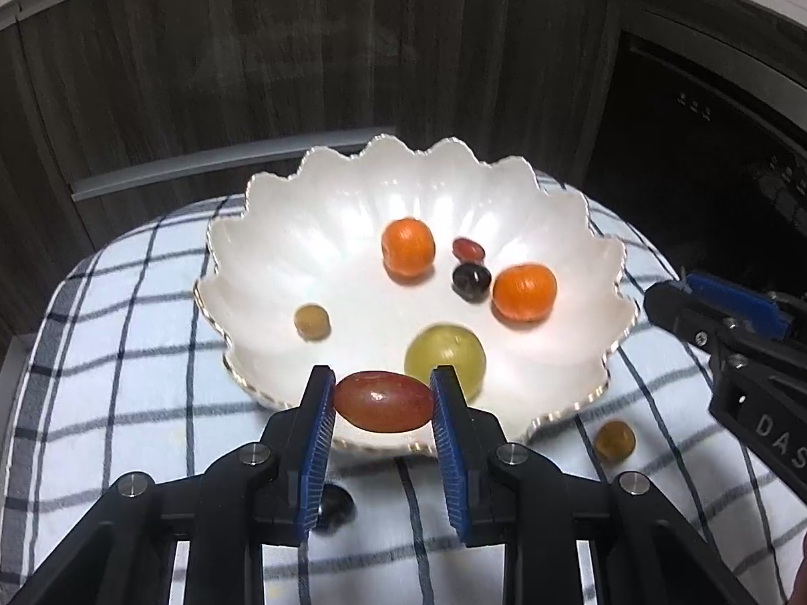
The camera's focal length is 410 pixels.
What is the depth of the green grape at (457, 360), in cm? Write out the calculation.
Real size ≈ 4.5 cm
Edges: (412, 341), (485, 372)
Size in pixels = sqrt((485 - 412)^2 + (372 - 341)^2) = 79 px
Distance = focal length * real size / size in pixels = 410 * 4.5 / 79 = 23.4 cm
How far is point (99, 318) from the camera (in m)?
0.28
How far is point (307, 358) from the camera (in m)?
0.26
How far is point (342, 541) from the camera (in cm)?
18.2
